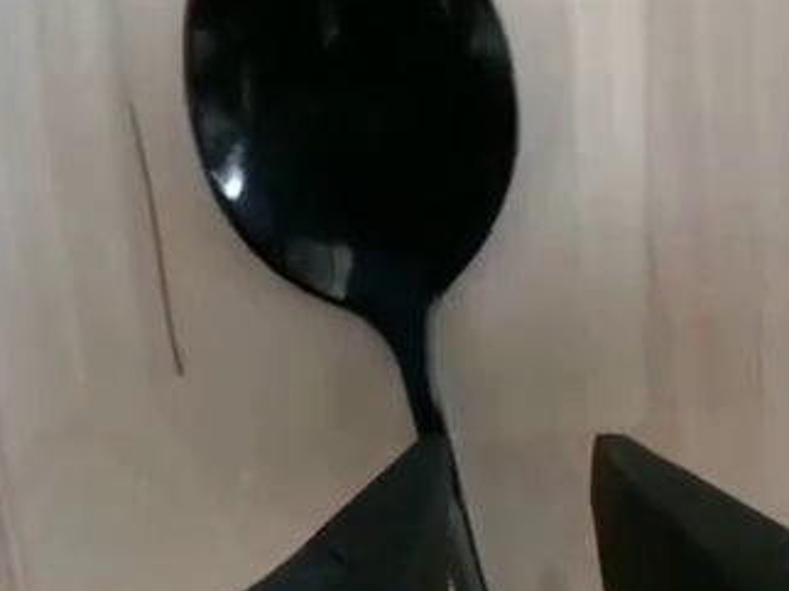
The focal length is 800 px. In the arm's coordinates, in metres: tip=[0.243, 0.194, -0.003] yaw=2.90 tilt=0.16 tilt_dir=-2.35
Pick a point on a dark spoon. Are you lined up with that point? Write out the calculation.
Dark spoon: pixel (351, 89)
Going straight down, the gripper lands at: (502, 454)
Offset right in the image ≈ -0.022 m
Offset up in the image ≈ 0.052 m
Image right, in the arm's axes = (cos(yaw), sin(yaw)) = (cos(2.90), sin(2.90)) = (-0.971, 0.239)
Image up, in the arm's axes = (-sin(yaw), cos(yaw)) = (-0.239, -0.971)
Move = offset right · image right + offset up · image up = -0.022 · (-0.971, 0.239) + 0.052 · (-0.239, -0.971) = (0.009, -0.056) m
Goal = tip + move = (0.243, 0.194) + (0.009, -0.056) = (0.252, 0.138) m
Length of the move = √(0.009² + (-0.056)²) = 0.057 m
Lined up (within 0.02 m)? 0.057 ≥ 0.02, so no
